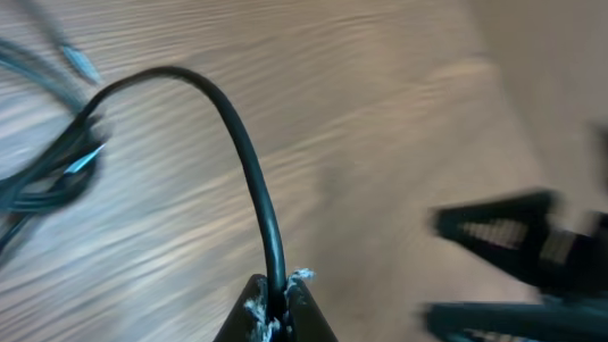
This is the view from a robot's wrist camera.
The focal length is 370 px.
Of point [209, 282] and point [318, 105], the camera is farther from point [318, 105].
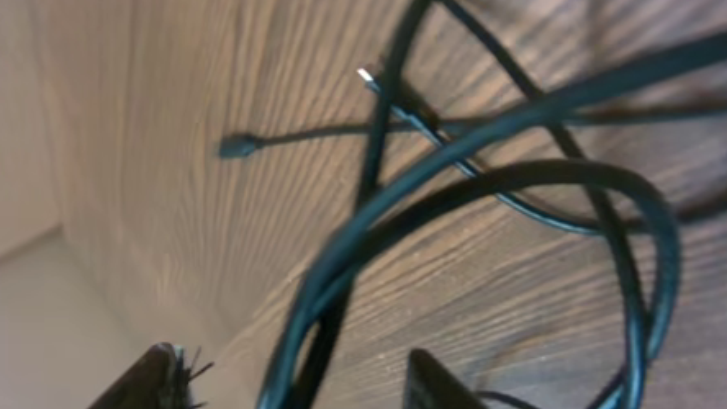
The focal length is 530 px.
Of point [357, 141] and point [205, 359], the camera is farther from point [205, 359].
